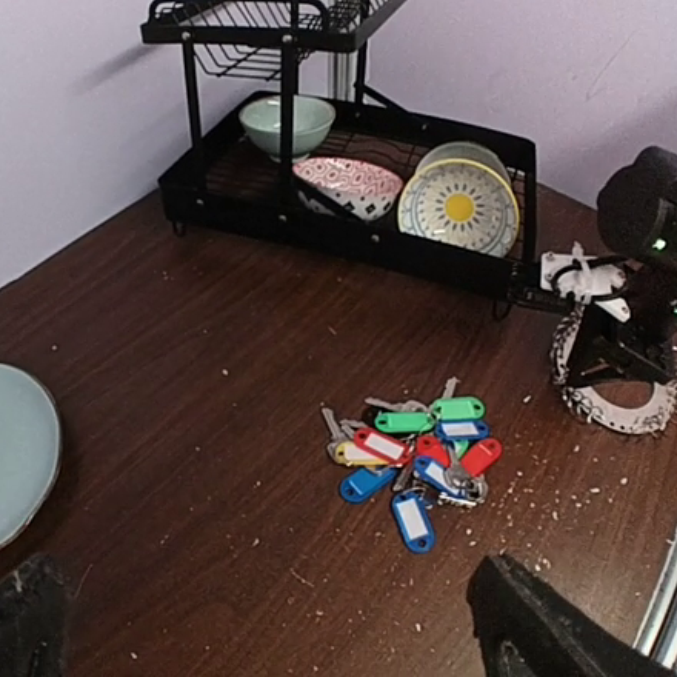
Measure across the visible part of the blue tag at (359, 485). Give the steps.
Real size ≈ 4.0 cm
Endpoints: (343, 497), (386, 467)
Size in pixels = √((386 - 343)² + (497 - 467)²) = 52 px
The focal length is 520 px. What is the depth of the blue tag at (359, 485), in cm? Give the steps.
Depth = focal length × real size / size in pixels = 520 × 4.0 / 52 = 40.0 cm
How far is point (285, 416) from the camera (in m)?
0.425
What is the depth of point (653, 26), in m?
0.450
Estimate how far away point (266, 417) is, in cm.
42.5
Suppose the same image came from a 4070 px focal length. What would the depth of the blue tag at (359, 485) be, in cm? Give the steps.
Depth = focal length × real size / size in pixels = 4070 × 4.0 / 52 = 313.1 cm
